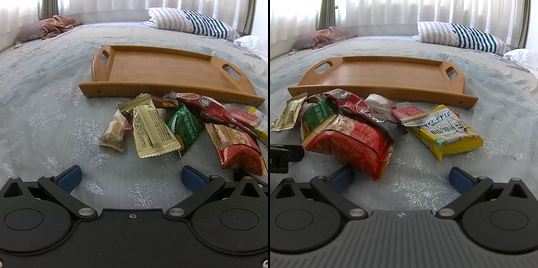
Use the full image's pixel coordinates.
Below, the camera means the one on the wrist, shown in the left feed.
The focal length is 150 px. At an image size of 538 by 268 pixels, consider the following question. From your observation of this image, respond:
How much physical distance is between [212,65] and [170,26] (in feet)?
2.777

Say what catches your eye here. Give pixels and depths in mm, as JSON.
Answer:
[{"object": "wooden tray", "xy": [154, 68], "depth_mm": 322}, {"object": "bedspread", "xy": [30, 115], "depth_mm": 200}, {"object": "green packet", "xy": [187, 125], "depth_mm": 172}, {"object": "gold wrapper", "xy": [152, 130], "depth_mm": 151}]

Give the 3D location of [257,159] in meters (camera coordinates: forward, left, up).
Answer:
(0.135, -0.145, -0.031)

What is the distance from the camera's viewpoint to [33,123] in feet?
0.618

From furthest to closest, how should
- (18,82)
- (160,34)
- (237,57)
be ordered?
(160,34) → (237,57) → (18,82)

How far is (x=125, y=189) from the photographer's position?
0.136 meters

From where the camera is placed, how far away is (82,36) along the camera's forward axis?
0.675m

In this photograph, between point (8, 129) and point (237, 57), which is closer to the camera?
point (8, 129)

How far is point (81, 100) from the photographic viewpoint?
0.756 feet

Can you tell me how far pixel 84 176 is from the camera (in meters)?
0.143

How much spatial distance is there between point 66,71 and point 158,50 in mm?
269

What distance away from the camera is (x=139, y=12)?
49.80 inches

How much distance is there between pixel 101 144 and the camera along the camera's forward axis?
166 mm

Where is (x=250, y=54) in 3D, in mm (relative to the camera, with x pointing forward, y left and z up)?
(769, -857, 580)

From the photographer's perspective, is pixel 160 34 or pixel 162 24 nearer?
pixel 160 34

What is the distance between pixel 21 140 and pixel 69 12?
70.47 inches

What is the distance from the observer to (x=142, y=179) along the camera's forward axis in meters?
0.145
